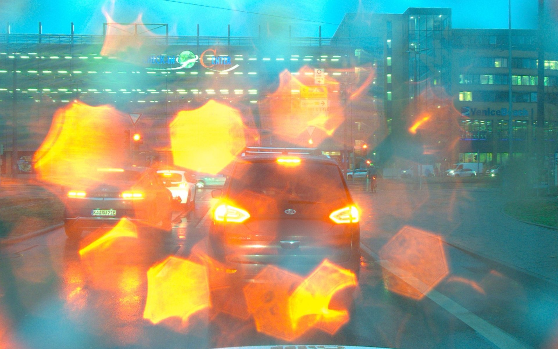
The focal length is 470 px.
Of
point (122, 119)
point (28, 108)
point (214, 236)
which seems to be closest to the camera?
point (214, 236)

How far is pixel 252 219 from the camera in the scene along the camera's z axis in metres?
4.98

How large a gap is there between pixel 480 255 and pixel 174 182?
1237cm

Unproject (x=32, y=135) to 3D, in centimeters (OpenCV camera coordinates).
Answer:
(-4275, -582, 7979)

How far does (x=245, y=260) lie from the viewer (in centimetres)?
501

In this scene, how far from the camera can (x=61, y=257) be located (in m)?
9.68

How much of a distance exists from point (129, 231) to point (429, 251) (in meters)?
6.24

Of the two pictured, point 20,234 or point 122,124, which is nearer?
point 20,234

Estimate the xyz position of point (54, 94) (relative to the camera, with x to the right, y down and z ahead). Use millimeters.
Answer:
(-39038, -12512, 79857)

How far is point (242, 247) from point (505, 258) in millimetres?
5240

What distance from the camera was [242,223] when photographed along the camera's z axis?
5.06 m

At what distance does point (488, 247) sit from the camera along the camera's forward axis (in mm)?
9015

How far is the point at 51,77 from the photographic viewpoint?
79792 millimetres

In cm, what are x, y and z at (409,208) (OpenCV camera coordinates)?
(440, 122, 1636)

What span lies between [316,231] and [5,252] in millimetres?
6435

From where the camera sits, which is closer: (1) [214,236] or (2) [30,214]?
(1) [214,236]

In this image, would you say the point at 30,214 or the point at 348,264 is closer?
the point at 348,264

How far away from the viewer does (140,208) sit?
10.2 meters

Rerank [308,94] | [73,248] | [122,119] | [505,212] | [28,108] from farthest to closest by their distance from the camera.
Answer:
[28,108] > [308,94] > [122,119] > [505,212] > [73,248]

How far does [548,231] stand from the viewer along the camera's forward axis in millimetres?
10279

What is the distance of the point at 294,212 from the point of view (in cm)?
511

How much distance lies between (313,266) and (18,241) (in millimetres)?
7395

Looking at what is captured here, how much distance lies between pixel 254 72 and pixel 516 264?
21.5m
